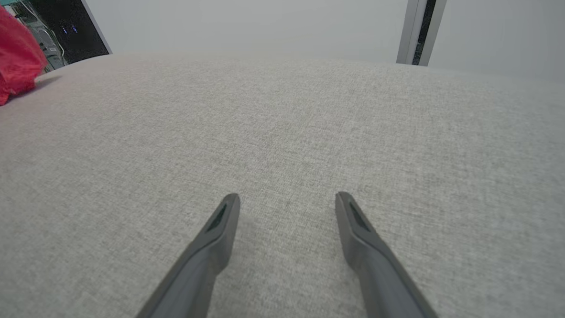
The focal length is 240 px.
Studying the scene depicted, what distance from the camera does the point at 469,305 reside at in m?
0.076

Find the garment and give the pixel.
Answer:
(7, 60)

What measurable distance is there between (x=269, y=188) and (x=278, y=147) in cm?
3.6

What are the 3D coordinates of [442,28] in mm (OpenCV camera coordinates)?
(318, -259, 476)

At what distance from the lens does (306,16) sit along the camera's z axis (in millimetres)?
557

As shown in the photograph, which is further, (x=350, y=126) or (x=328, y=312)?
(x=350, y=126)

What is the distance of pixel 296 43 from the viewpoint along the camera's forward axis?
0.602 m

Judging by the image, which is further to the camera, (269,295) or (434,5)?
(434,5)

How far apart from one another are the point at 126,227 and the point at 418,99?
0.714ft

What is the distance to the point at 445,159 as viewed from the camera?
0.433ft

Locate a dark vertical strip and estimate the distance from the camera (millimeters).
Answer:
[427,18], 484 millimeters

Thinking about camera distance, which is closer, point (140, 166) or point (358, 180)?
point (358, 180)

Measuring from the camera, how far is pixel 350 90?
21.3cm

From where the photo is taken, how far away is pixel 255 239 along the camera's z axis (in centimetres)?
10.5

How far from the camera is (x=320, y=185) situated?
0.125 metres

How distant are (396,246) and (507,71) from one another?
1.912 ft

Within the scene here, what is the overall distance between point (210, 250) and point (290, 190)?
0.059m

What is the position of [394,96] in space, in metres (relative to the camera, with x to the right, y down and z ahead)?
(0.091, -0.051, 0.196)

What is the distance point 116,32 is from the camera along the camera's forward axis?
82.5cm
